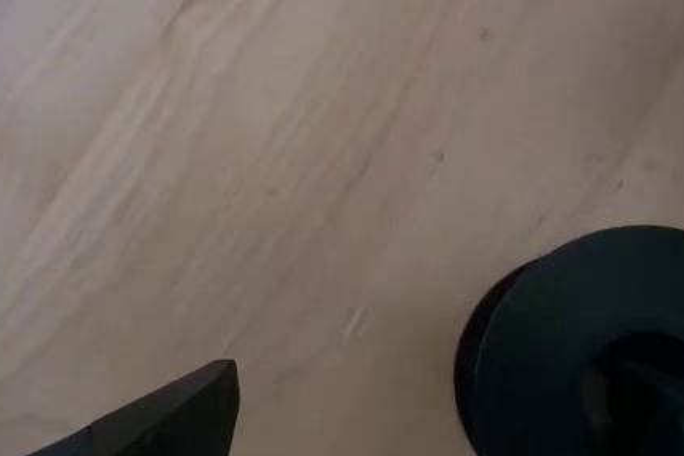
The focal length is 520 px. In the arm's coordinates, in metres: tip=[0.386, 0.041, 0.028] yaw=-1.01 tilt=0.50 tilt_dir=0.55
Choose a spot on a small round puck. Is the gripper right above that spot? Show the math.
Small round puck: at (551, 360)
Where the gripper would land: (417, 381)
Offset right in the image ≈ 0.025 m
Offset up in the image ≈ 0.004 m
Image right, in the arm's axes = (cos(yaw), sin(yaw)) = (cos(-1.01), sin(-1.01)) = (0.532, -0.847)
Image up, in the arm's axes = (-sin(yaw), cos(yaw)) = (0.847, 0.532)
Move = offset right · image right + offset up · image up = 0.025 · (0.532, -0.847) + 0.004 · (0.847, 0.532) = (0.017, -0.019) m
New position = tip + move = (0.386, 0.041) + (0.017, -0.019) = (0.403, 0.022) m
Length of the move = √(0.017² + (-0.019)²) = 0.025 m
Lined up (within 0.02 m)? 0.025 ≥ 0.02, so no
